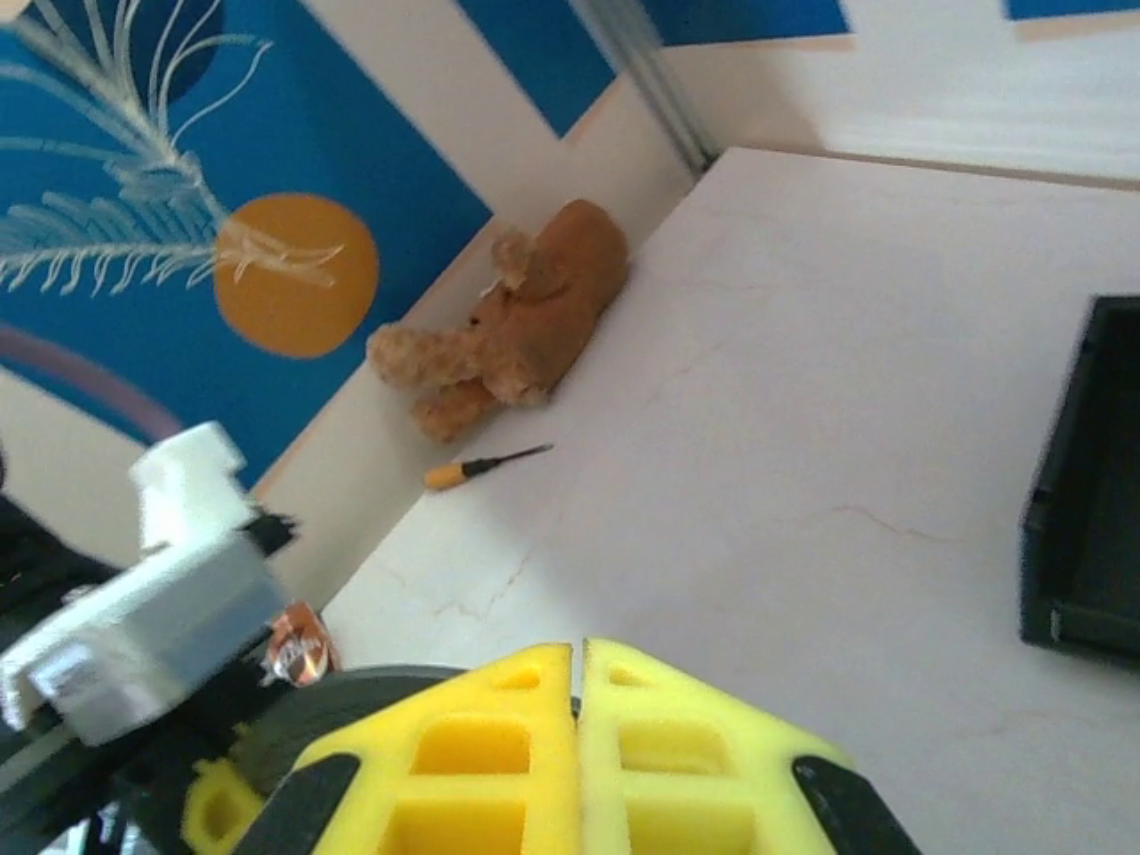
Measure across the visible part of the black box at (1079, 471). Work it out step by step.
Real span ≈ 15.5 cm
Endpoints: (1079, 344), (1079, 654)
Span in pixels = 654 − 344 = 310 px
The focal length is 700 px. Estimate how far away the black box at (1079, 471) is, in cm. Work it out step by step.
Depth = focal length × real span / span in pixels = 700 × 15.5 / 310 = 35.0 cm
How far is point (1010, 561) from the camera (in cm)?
39.5
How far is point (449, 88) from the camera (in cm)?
69.0
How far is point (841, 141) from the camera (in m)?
0.67
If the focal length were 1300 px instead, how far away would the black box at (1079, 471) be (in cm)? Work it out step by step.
Depth = focal length × real span / span in pixels = 1300 × 15.5 / 310 = 65.0 cm
